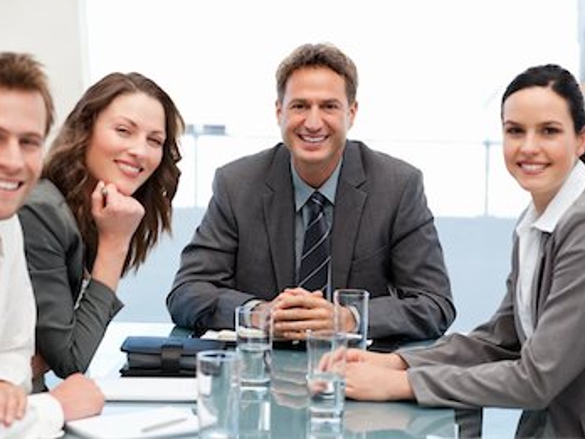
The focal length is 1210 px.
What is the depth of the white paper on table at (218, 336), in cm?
290.0
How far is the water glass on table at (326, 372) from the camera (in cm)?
213.5
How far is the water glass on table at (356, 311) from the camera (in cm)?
271.2
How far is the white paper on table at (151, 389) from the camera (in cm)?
240.9
